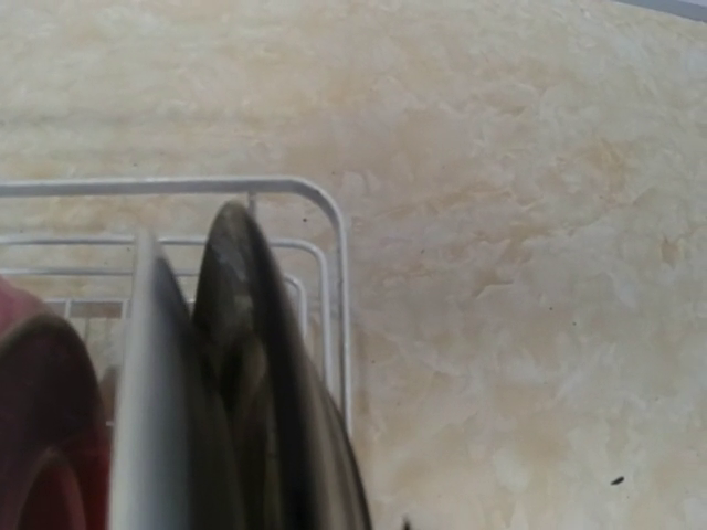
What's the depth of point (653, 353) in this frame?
About 32.4 centimeters.
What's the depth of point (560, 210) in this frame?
About 35.0 centimeters.
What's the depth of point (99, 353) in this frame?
About 28.0 centimeters.
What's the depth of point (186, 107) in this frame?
About 33.8 centimeters.
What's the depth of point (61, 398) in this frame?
About 17.6 centimeters.
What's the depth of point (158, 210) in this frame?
About 31.2 centimeters.
